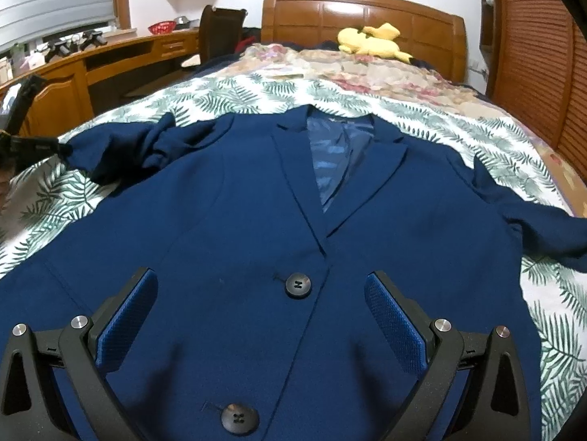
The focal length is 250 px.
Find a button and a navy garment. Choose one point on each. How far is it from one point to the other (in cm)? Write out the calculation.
Button: at (298, 284), depth ≈ 16.9 cm
Navy garment: at (217, 205), depth ≈ 24.1 cm
Gap across the image ≈ 8.7 cm
Depth gap = 24.1 - 16.9 = 7.2 cm
Distance = √(gap across the image² + depth gap²) = √(8.7² + 7.2²) = 11.3 cm
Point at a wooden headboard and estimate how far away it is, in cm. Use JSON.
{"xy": [302, 17], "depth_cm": 137.1}
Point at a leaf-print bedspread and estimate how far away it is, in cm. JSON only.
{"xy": [50, 196], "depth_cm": 27.8}
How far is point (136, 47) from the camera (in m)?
1.140
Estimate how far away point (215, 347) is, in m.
0.126
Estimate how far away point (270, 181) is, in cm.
27.7
